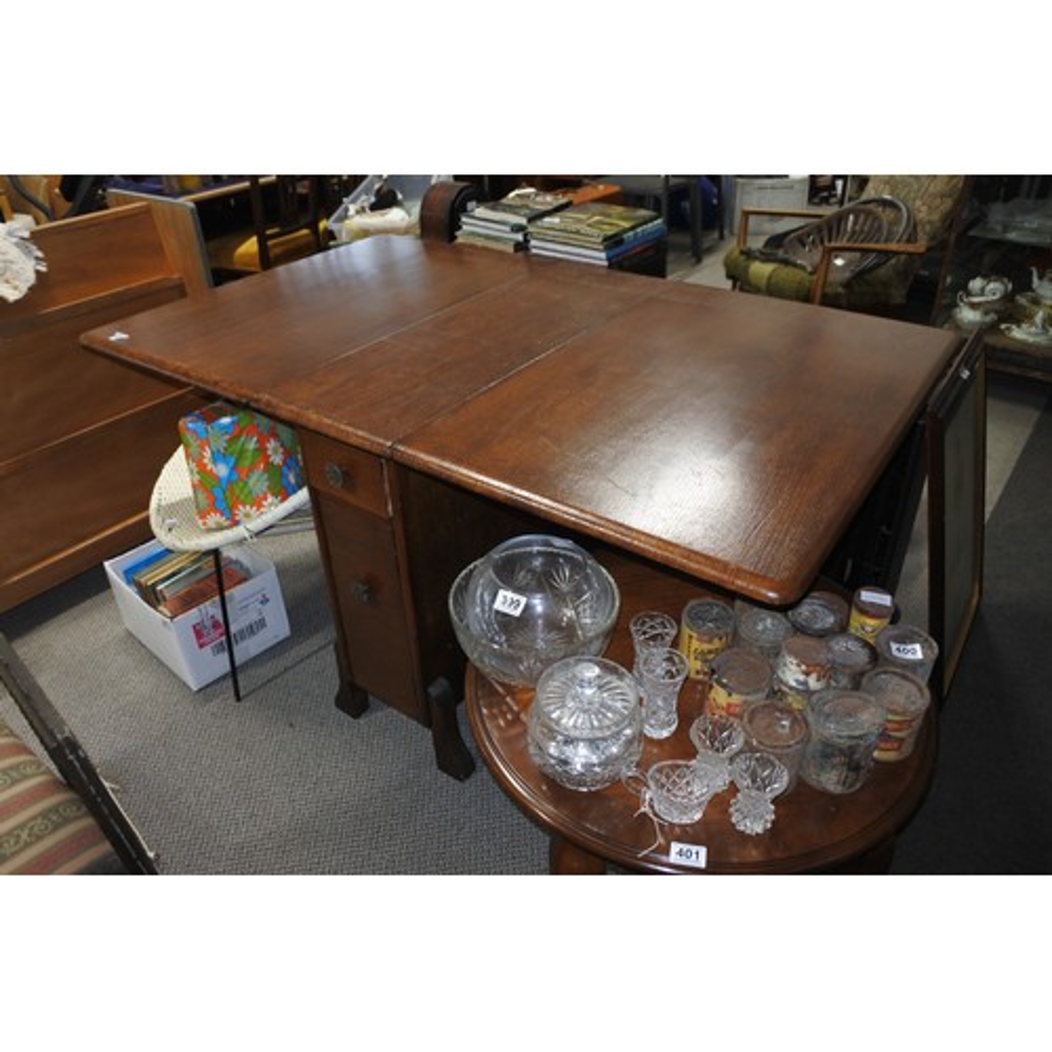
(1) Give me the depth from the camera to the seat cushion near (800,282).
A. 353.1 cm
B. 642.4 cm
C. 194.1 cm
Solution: A. 353.1 cm
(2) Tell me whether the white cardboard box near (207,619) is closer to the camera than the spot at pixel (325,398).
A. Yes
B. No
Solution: B. No
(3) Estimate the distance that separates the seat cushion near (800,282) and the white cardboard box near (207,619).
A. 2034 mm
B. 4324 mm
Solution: A. 2034 mm
